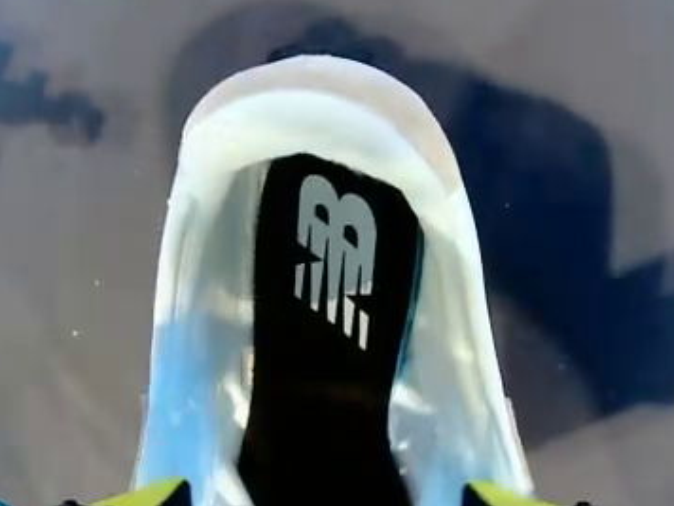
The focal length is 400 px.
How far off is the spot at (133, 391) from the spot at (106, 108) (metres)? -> Roughly 0.153 metres.
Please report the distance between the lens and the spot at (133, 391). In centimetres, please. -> Looks like 19.1 centimetres.
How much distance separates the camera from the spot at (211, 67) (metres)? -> It's 0.169 metres away.
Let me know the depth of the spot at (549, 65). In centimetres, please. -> Close to 16.4 centimetres.
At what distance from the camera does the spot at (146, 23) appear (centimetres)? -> 16.5 centimetres.
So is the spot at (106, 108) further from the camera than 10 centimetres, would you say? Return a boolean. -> true
